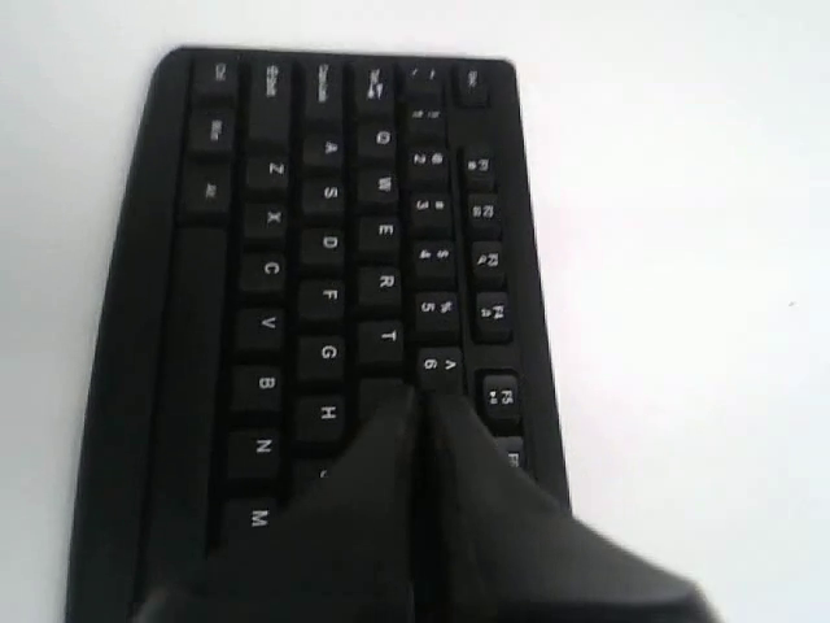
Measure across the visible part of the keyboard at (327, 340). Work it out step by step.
Actual span ≈ 14.4 cm
Opposite edges: (99, 334), (546, 346)
Span in the image = √((546 − 99)² + (346 − 334)²) = 447 px
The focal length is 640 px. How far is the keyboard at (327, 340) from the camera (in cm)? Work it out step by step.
Distance from the camera = focal length × actual span / span in the image = 640 × 14.4 / 447 = 20.6 cm
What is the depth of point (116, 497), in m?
0.182
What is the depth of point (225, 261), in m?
0.209
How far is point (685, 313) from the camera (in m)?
0.249
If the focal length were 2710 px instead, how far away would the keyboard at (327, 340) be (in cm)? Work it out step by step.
Distance from the camera = focal length × actual span / span in the image = 2710 × 14.4 / 447 = 87.3 cm
